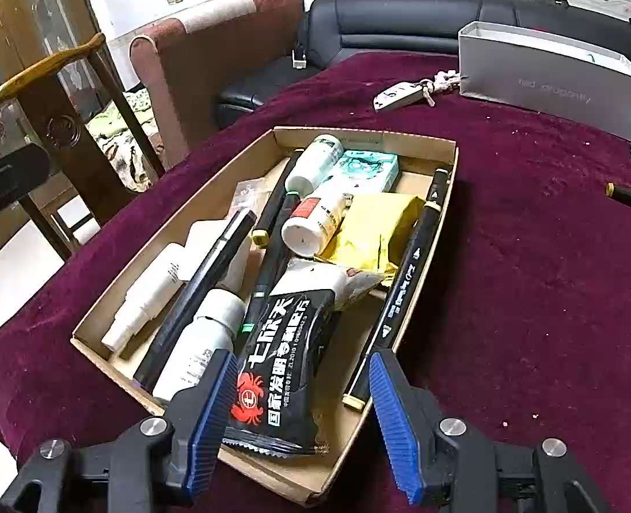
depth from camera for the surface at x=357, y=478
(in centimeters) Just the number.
15.4
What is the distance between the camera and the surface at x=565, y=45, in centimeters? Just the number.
41.0
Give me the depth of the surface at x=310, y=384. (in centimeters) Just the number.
16.2
